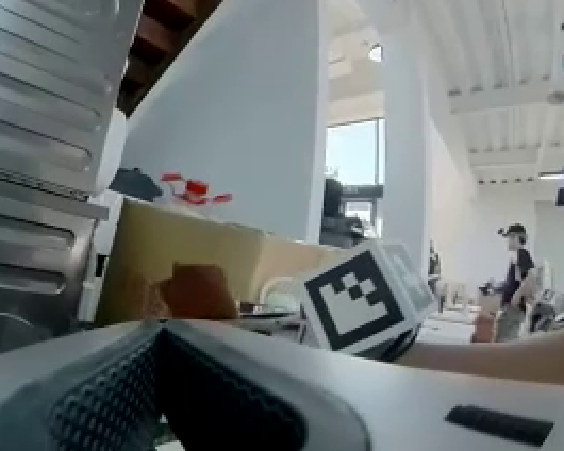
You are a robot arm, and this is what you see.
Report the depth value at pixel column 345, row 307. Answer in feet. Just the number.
0.7
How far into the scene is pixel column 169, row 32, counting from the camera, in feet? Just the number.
5.6
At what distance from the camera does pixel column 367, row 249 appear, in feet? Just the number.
0.8
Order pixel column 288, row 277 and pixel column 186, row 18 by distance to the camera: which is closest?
pixel column 288, row 277
